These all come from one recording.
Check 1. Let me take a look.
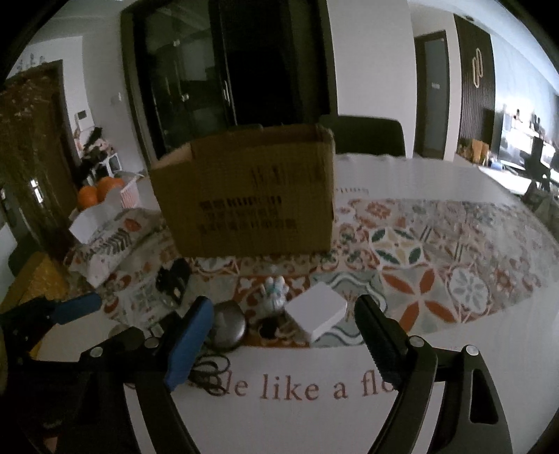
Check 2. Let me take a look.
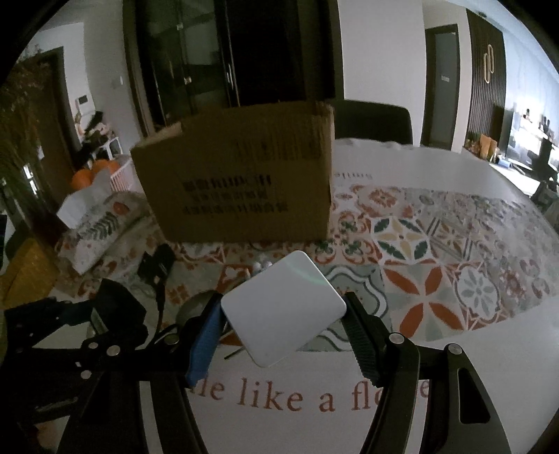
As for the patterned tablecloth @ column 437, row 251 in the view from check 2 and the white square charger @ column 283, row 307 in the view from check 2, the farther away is the patterned tablecloth.
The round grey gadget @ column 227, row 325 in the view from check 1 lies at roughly 193 mm from the camera.
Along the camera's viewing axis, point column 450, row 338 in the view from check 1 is 164 mm out.
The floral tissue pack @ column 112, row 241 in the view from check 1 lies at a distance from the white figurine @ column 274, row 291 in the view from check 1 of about 313 mm.
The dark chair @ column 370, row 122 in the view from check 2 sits 664 mm from the camera.
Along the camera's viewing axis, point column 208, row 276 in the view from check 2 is 240 mm out.
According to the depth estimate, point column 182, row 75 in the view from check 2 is 1118 mm from the camera.
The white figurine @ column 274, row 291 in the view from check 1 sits 222 mm from the camera.
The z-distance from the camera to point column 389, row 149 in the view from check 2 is 503 mm.
